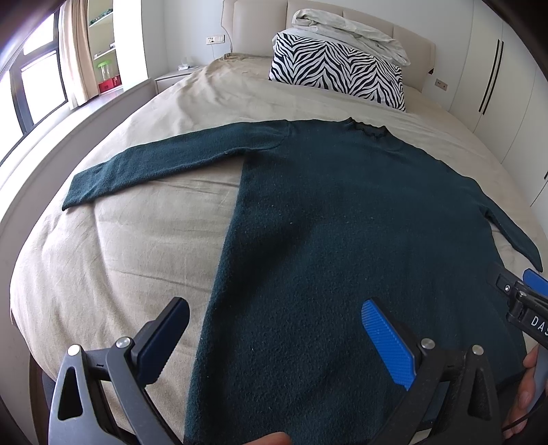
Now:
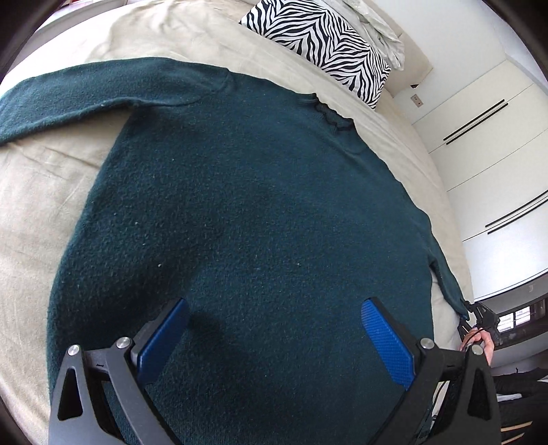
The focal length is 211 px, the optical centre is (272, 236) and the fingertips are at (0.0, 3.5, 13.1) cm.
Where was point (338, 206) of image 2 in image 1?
[392, 186]
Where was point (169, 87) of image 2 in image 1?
[258, 139]
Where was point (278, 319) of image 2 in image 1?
[367, 247]
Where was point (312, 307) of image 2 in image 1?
[388, 241]
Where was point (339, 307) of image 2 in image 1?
[408, 243]
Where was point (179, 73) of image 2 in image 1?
[259, 130]
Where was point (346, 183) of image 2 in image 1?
[394, 171]
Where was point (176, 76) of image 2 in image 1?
[258, 132]
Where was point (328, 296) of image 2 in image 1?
[398, 235]
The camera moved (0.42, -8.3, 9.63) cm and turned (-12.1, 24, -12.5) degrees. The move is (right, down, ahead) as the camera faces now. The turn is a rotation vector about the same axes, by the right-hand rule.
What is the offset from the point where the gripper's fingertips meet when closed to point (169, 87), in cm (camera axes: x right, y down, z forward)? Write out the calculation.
Same point in image 1: (258, 139)
Lens distortion: too large to triangulate
Depth ~ 15.9 cm
Right of the camera ~ -10.8 cm
Down from the camera ~ -15.7 cm
Offset = (right, down, depth) - fingertips = (-10.8, -15.7, 15.9) - (0.0, 3.5, 13.1) = (-10.8, -19.2, 2.8) cm
Between the fingers? no
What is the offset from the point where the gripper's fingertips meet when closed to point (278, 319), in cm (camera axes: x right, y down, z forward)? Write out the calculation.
Same point in image 1: (367, 247)
Lens distortion: small
Without the rotation = (367, 247) rotated by (12.1, -24, 12.5) degrees = (274, 212)
Parallax in y = 212 - 319 = -107 px
Pixels from centre = 212 - 236 = -24 px
Depth = (focal length * move down - pixels from centre * move ahead) / parallax = (211 * (-8.3) - (-24) * 9.63) / (-107) = (-1751.3 - (-231.12)) / (-107) = -1520.18 / (-107) = 14.2 cm
Right of the camera ~ 0.4 cm
Down from the camera ~ 5.9 cm
Offset = (right, down, depth) - fingertips = (0.4, 5.9, 14.2) - (0.0, 3.5, 13.1) = (0.4, 2.4, 1.1) cm
Between the fingers? no
